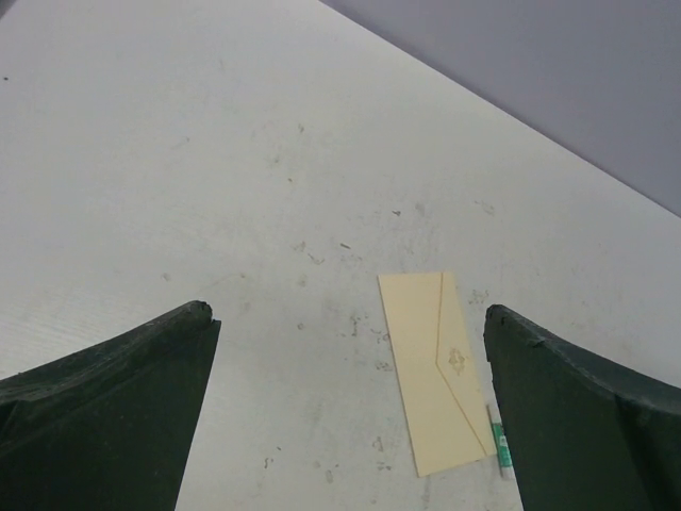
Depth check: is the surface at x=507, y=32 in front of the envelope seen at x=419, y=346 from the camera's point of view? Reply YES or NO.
NO
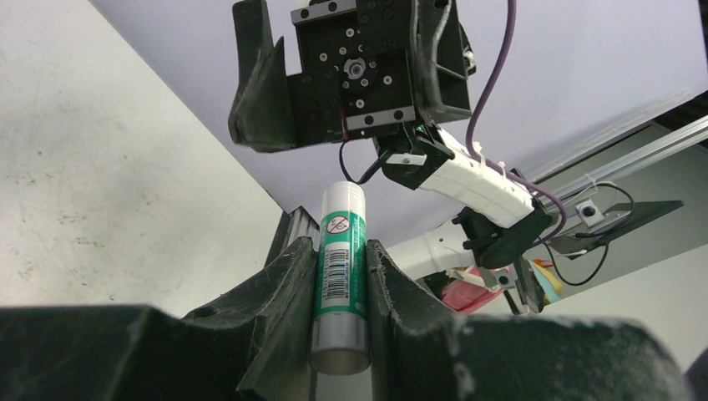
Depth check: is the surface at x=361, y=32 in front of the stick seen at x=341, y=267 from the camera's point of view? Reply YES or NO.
NO
